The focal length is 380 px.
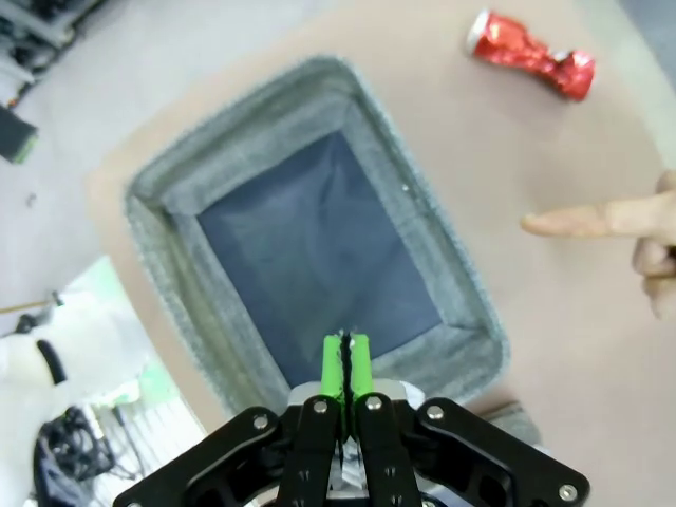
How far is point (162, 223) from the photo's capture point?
1.107ft

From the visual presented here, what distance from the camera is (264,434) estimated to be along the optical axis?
0.103 m

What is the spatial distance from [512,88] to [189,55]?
4.442 feet

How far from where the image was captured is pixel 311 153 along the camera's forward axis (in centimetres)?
34.6

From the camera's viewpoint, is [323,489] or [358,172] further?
[358,172]

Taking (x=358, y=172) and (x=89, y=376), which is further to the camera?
(x=89, y=376)

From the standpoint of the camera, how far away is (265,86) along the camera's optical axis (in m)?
0.271

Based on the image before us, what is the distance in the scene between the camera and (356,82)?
10.35 inches

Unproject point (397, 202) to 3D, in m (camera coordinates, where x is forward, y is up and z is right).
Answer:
(0.337, 0.056, 0.055)

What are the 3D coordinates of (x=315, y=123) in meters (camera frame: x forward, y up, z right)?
(0.339, 0.131, -0.018)

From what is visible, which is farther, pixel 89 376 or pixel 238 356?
pixel 89 376

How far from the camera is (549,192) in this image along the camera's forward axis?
33.3 centimetres

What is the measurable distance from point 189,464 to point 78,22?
2.056 metres

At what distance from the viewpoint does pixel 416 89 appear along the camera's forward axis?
1.116ft

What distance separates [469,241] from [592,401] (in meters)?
0.233

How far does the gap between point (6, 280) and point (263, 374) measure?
1.917 m

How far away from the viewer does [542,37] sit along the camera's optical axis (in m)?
0.320

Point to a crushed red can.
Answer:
(528,54)
